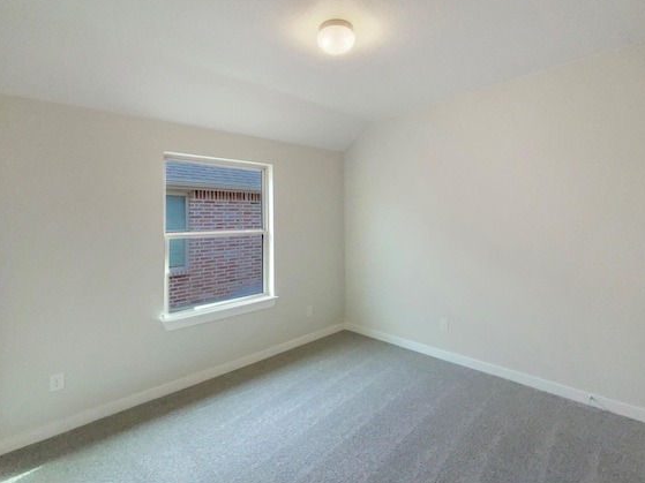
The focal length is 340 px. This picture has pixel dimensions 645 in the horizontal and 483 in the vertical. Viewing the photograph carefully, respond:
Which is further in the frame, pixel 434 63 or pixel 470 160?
pixel 470 160

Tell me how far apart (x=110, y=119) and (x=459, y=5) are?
95.6 inches

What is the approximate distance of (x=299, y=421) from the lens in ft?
7.89

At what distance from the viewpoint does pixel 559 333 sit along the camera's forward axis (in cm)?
270

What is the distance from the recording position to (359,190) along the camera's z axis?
13.6 feet

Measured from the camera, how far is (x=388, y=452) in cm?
206

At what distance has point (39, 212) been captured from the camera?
2.25 metres

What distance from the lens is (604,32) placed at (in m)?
2.19

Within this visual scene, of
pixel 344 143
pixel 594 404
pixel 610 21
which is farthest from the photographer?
pixel 344 143

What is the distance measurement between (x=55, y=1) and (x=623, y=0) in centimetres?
300

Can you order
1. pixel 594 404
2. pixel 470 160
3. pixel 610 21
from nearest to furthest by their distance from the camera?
pixel 610 21 < pixel 594 404 < pixel 470 160

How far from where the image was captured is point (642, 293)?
7.66 ft

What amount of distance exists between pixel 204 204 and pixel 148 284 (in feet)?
2.89

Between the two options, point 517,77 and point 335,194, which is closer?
point 517,77

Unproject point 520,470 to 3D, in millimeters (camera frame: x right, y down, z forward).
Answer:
(1118, 1296, 1880)

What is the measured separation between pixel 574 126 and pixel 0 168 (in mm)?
3921

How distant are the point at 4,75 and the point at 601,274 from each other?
416cm

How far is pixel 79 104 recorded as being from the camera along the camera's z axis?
2.38 m

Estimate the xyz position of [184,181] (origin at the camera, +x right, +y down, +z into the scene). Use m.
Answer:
(-1.23, -0.53, 3.06)

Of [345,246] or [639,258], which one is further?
[345,246]

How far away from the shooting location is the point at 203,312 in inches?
120

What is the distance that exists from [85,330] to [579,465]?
3.28 m

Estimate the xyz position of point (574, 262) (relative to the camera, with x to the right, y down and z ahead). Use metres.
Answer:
(1.94, 0.16, 2.61)
